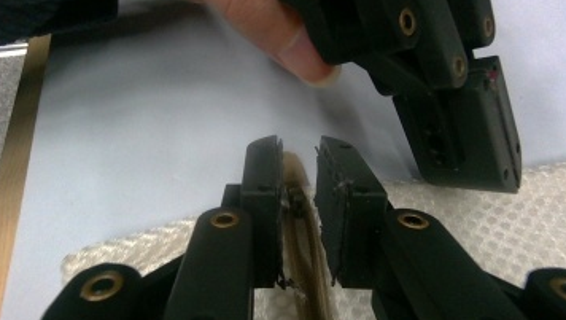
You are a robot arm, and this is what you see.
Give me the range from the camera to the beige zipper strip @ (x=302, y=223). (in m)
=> 0.101 metres
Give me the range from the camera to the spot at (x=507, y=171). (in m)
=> 0.097 metres
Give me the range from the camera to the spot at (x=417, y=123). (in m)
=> 0.097 metres
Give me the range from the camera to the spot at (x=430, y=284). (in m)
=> 0.053 metres
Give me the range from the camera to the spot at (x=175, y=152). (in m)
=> 0.135 metres
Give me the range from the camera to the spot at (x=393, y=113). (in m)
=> 0.143 metres
